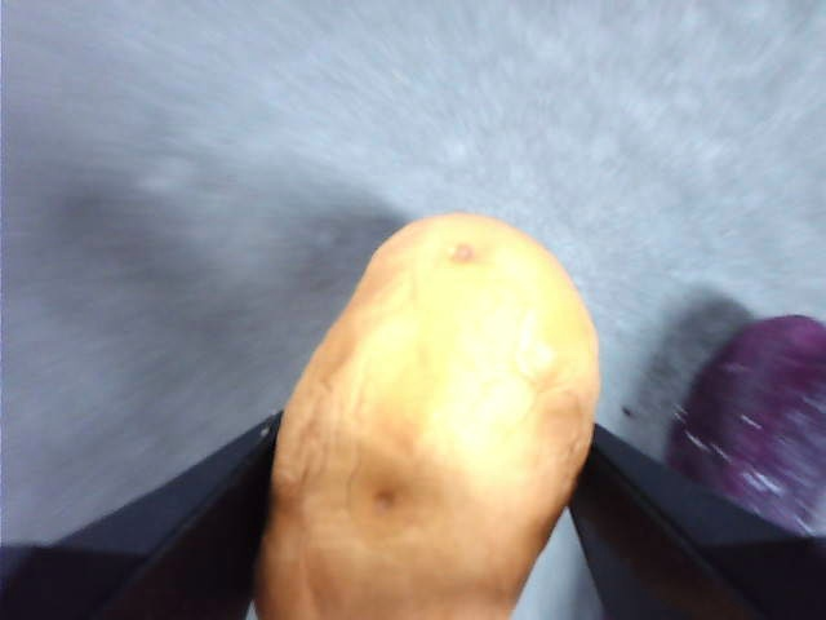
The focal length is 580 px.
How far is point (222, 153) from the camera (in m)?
0.199
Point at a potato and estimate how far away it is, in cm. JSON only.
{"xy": [434, 438], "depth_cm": 8.3}
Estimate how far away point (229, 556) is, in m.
0.099
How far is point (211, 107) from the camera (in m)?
0.201
